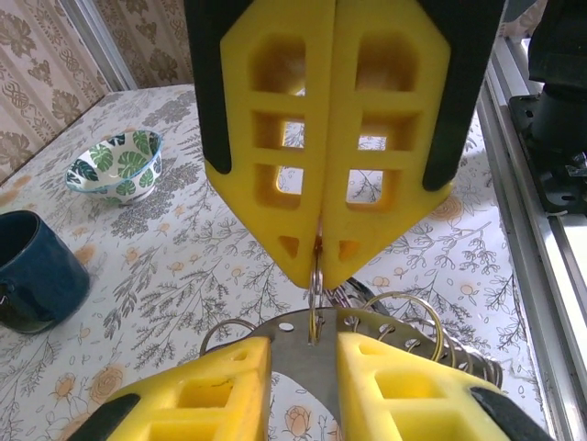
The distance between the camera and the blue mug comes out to 30.9 cm.
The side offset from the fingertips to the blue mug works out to 22.3 cm to the left.
